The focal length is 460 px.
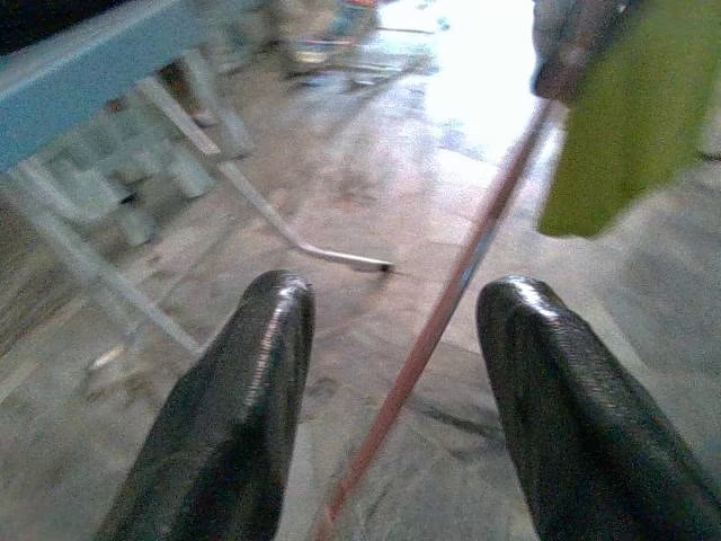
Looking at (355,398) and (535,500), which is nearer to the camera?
(535,500)

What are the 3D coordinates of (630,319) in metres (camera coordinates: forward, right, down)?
(0.875, 0.509, 0.101)

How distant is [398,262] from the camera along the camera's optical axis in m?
1.109

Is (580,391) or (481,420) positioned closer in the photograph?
(580,391)

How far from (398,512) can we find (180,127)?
78.6cm

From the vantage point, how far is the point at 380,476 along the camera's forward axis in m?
0.803

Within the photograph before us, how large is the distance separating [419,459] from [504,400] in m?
0.785

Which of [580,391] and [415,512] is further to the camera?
[415,512]

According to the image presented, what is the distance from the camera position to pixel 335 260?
1.070 m

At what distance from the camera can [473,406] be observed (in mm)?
843

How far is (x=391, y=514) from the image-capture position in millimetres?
760

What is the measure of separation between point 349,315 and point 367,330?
6.5 centimetres

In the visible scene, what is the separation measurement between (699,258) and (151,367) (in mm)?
1211

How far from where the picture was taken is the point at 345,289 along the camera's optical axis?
109.5 centimetres

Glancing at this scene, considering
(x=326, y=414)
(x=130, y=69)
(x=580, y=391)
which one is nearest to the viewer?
(x=580, y=391)

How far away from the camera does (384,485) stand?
792 mm

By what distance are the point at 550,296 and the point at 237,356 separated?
5.7 centimetres

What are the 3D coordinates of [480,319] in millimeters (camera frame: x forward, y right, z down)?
(103, 26, 12)

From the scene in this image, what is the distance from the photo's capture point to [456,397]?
86.0cm

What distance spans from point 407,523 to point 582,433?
0.792 m

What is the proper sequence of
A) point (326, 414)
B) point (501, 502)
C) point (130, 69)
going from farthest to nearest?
1. point (326, 414)
2. point (501, 502)
3. point (130, 69)

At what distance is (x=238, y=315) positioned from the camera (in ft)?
0.268

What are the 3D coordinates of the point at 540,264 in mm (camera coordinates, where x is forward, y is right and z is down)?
(1005, 386, -6)
